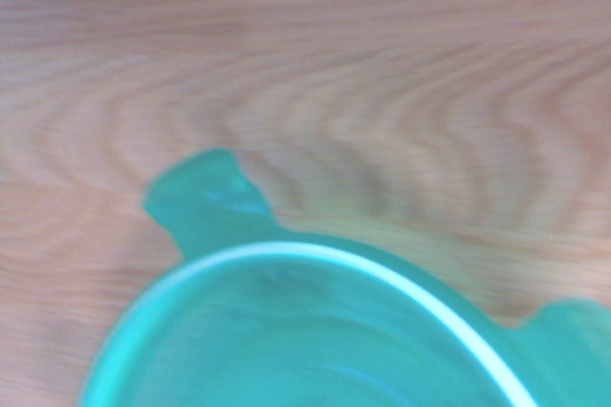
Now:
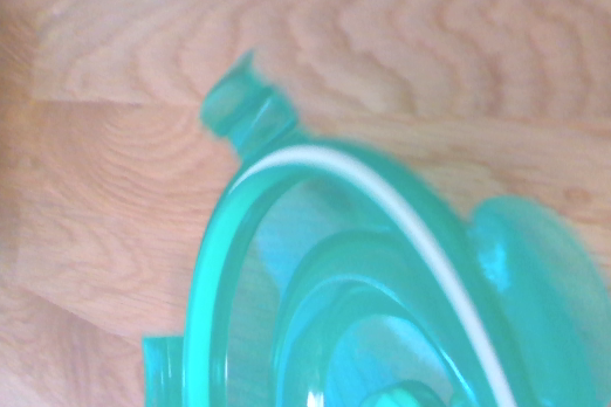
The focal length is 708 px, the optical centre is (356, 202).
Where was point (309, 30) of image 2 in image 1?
[195, 127]
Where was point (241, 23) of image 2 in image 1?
[120, 113]
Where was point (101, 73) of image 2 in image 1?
out of view
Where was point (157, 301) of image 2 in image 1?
[17, 384]
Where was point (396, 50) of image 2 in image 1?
[283, 153]
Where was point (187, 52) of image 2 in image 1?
[56, 133]
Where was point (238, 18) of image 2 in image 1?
[116, 107]
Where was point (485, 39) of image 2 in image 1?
[365, 152]
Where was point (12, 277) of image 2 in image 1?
out of view
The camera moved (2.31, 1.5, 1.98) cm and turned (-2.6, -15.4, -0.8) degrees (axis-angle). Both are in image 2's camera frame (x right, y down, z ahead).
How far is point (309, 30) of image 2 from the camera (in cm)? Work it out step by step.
Match in image 1: (195, 127)
Lens distortion: small
With the camera's turn undone = (195, 127) rotated by (2.6, 15.4, 0.8) degrees = (389, 95)
Parallax in x = 389 − 309 = 80 px
Pixels from centre = 389 − 356 = 33 px
Depth = (focal length × move right − pixels from centre × move ahead) / parallax = (708 × 2.31 − 33 × 1.98) / 80 = (1635.48 − 65.34) / 80 = 1570.14 / 80 = 19.6 cm
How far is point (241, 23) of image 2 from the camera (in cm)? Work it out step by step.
Match in image 1: (120, 113)
Lens distortion: small
With the camera's turn undone = (120, 113) rotated by (2.6, 15.4, 0.8) degrees = (319, 83)
Parallax in x = 319 − 241 = 78 px
Pixels from centre = 319 − 356 = -37 px
Depth = (focal length × move right − pixels from centre × move ahead) / parallax = (708 × 2.31 − (-37) × 1.98) / 78 = (1635.48 − (-73.26)) / 78 = 1708.74 / 78 = 21.9 cm
